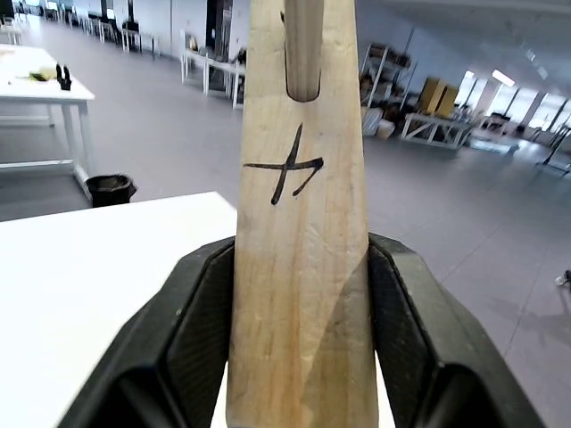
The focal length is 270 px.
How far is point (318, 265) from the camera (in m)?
0.081
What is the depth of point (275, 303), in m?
0.079
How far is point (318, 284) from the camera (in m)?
0.080
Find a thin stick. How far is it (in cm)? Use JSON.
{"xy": [302, 13], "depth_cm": 7.5}
